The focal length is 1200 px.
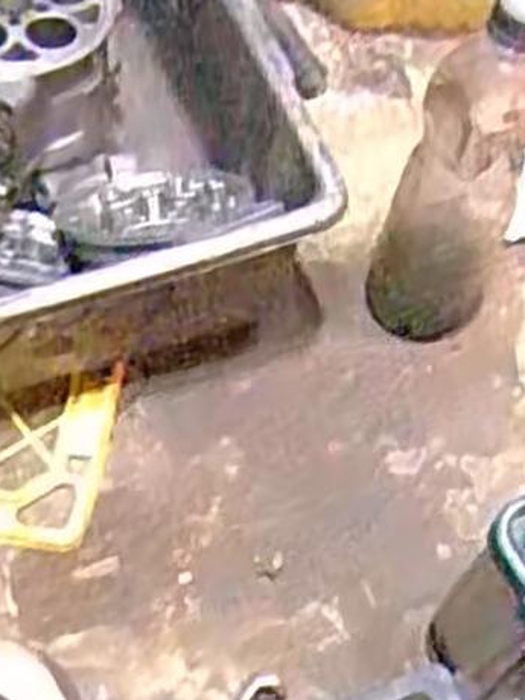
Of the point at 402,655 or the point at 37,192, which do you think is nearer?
the point at 402,655

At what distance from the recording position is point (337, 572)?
0.67 metres

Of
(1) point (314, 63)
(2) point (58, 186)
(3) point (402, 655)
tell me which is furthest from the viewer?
(1) point (314, 63)

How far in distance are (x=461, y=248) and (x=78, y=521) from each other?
261 millimetres

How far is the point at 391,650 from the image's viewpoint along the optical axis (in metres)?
0.65

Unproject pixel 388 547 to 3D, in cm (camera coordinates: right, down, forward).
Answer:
(7.2, 11.3, 68.6)

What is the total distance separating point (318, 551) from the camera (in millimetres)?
679

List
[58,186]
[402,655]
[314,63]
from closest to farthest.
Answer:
[402,655] < [58,186] < [314,63]

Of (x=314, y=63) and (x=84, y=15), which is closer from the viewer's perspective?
(x=84, y=15)

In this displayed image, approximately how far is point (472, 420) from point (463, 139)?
176mm

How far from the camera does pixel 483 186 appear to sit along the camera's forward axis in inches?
25.57

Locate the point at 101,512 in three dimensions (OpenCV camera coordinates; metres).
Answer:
(-0.091, 0.091, 0.667)

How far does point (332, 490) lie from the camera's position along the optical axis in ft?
2.30

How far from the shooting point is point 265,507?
687 mm

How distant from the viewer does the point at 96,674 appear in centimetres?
61.8

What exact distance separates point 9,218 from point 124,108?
0.12 metres

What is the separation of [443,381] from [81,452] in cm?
22.4

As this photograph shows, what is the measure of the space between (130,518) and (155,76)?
30.0 cm

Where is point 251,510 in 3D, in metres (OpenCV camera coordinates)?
(-0.006, 0.092, 0.684)

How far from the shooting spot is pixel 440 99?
0.62 meters

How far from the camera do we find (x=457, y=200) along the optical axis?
2.168 feet

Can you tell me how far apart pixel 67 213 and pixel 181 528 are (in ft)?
0.68
